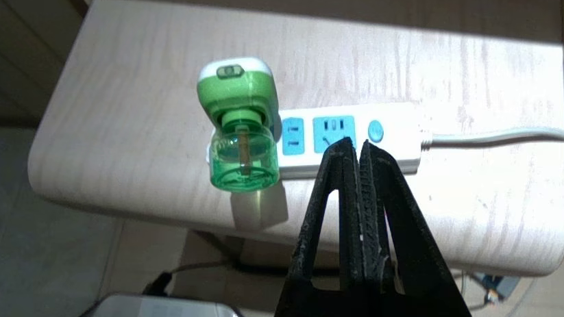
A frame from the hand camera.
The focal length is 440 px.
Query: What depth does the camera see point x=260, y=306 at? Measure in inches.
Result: Depth: 40.0 inches.
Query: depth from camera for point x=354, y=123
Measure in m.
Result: Roughly 0.351 meters from the viewpoint.
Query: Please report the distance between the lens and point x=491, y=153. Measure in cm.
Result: It's 35.6 centimeters away.
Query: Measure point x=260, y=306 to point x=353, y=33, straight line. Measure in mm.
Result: 768 millimeters or so.
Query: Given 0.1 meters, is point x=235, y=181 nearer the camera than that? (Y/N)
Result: N
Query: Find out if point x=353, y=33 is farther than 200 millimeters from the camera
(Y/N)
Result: Y
